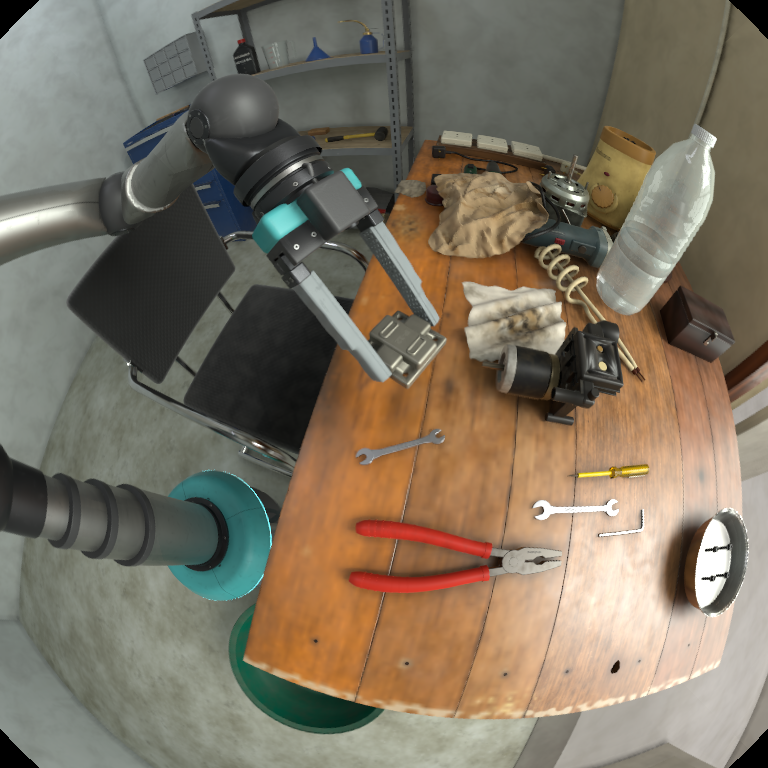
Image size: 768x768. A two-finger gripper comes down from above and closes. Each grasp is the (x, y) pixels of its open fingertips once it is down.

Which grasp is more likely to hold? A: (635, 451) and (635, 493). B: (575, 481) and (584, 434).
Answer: A

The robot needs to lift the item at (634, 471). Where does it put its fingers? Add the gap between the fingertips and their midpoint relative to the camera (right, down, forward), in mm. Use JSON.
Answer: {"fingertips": [[620, 495], [626, 449]], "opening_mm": 61, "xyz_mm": [293, 108, 291]}

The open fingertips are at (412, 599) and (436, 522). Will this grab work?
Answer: Yes

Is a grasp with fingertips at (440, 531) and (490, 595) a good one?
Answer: No

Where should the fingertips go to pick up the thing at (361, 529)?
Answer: [[456, 596], [464, 526]]

